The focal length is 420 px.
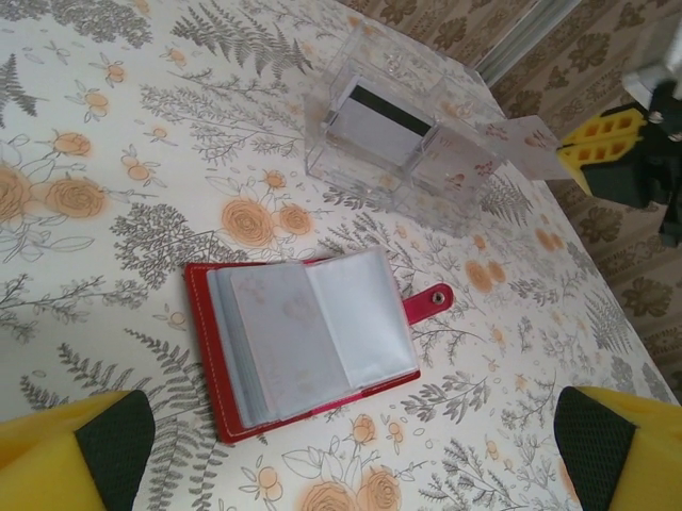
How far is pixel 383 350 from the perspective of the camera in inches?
11.25

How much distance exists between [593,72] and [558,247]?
1.160 feet

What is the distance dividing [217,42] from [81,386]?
32.4 centimetres

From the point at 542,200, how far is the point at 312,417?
57.4cm

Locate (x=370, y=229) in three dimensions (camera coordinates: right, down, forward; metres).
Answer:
(0.023, -0.024, 0.376)

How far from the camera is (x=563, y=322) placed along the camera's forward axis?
0.505 meters

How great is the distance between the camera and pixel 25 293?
0.198 meters

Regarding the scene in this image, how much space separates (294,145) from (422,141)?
0.121m

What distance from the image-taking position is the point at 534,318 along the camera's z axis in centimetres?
46.8

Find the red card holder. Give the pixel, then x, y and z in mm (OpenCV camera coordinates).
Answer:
[304,340], at (-25, 53, 262)

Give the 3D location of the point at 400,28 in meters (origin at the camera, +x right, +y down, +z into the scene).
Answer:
(0.098, -0.402, 0.727)

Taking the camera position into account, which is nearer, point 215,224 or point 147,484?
point 147,484

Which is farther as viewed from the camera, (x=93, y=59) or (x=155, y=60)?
(x=155, y=60)

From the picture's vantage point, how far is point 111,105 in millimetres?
280

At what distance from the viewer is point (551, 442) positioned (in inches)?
14.70

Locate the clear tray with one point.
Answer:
(469, 186)

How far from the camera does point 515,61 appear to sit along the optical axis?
828 mm

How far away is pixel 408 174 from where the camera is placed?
418 millimetres

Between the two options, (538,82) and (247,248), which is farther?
(538,82)
